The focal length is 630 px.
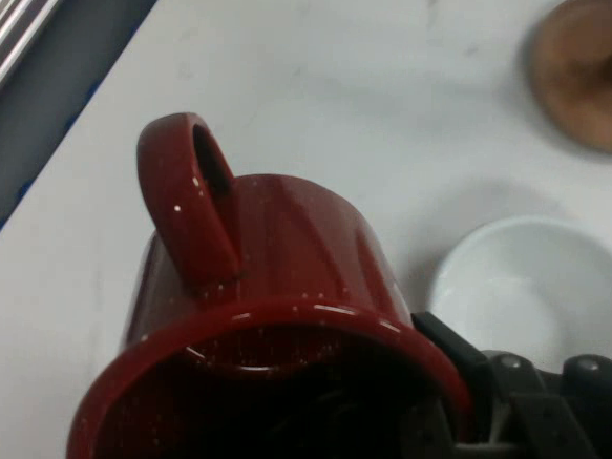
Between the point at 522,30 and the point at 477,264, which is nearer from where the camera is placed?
the point at 477,264

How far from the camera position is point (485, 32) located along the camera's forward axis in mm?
554

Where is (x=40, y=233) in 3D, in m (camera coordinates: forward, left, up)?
(0.501, 0.208, -0.003)

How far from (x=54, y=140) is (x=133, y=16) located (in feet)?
0.43

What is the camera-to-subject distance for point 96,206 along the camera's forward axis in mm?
508

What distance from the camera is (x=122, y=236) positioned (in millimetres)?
501

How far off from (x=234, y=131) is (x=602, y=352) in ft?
1.07

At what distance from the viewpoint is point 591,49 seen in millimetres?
535

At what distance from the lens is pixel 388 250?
1.630 ft

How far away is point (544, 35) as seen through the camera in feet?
1.77

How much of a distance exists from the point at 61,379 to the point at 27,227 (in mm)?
122

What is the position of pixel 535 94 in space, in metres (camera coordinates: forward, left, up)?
(0.533, -0.192, 0.113)

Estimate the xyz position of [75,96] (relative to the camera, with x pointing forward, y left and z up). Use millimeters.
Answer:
(545, 196, 114)

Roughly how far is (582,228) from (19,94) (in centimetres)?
45.9

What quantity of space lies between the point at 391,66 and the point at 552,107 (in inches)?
5.38

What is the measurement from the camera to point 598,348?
1.513ft

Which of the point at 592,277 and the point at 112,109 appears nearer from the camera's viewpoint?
the point at 592,277

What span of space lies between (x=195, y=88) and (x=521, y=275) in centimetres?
30.3

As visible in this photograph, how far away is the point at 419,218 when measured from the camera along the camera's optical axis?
0.50 m

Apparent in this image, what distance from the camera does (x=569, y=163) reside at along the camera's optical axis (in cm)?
51.6
